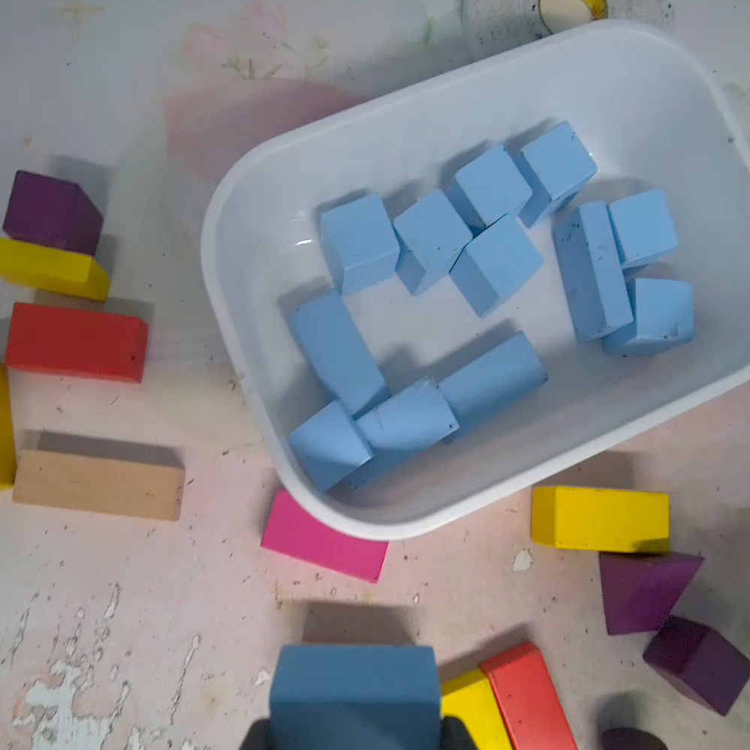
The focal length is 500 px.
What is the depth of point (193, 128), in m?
0.272
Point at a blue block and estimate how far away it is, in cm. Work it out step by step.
Location: (354, 704)
Edges: (272, 734), (438, 737)
Size in pixels = √((438 - 272)² + (737 - 734)²) = 166 px
True size ≈ 2.9 cm
Depth = focal length × true size / size in pixels = 500 × 2.9 / 166 = 8.7 cm
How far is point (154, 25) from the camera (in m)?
0.275
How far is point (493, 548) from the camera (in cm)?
26.6
